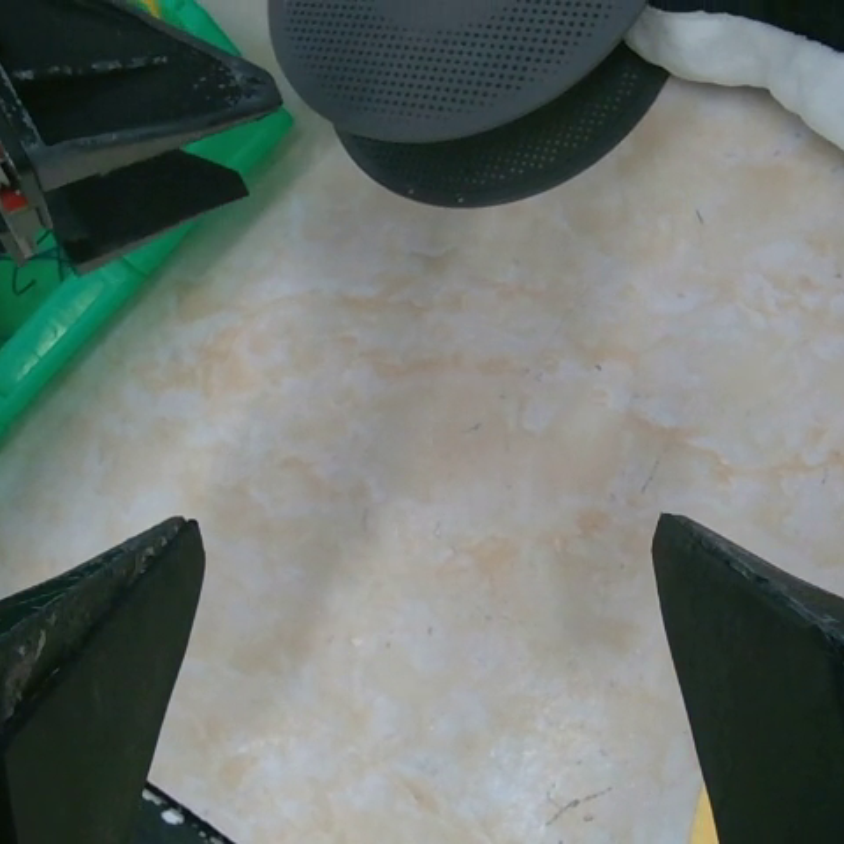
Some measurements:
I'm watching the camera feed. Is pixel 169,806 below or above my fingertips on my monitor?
below

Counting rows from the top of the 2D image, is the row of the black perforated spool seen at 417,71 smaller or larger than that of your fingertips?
smaller

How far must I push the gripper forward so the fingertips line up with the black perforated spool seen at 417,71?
26.1 centimeters

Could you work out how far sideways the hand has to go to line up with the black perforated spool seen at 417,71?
0.9 centimeters left

